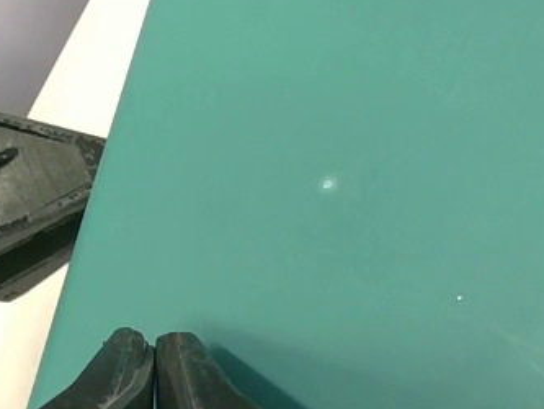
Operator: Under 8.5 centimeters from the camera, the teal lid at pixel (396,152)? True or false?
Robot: false
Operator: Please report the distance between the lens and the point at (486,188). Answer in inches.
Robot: ~5.6 inches
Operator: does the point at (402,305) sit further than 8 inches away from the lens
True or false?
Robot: false
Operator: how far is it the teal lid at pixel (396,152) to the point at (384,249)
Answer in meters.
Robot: ~0.020 meters
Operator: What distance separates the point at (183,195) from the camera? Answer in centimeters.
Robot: ~16.6 centimeters
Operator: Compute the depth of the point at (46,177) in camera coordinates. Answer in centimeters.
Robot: ~19.9 centimeters
